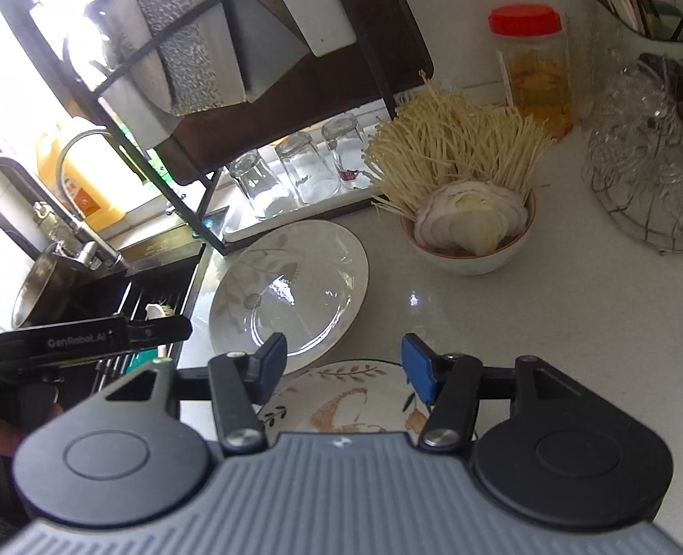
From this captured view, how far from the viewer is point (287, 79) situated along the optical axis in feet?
1.102

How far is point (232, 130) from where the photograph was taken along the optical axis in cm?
39.5

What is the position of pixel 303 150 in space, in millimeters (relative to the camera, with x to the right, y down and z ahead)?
(-48, -160, 400)

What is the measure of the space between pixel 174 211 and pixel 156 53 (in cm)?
38.7

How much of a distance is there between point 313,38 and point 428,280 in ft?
0.818

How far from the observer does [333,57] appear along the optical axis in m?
0.308

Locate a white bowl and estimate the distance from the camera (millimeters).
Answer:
(470, 252), 237 millimeters

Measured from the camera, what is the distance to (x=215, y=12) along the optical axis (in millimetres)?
210

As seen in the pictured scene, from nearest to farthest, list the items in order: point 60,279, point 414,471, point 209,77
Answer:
point 414,471, point 209,77, point 60,279

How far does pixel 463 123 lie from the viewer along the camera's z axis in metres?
0.249

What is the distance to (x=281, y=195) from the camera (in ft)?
1.491

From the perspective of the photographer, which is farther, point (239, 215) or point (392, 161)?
point (239, 215)

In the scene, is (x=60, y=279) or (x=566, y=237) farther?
(x=60, y=279)

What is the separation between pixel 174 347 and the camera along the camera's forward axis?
0.399 metres

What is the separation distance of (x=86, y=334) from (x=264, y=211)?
1.100 feet

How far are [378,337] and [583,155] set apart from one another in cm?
32.7

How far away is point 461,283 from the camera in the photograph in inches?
11.56

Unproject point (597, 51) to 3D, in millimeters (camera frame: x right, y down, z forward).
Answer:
(307, -264, 241)

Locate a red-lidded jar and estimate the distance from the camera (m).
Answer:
(534,66), 0.280 m
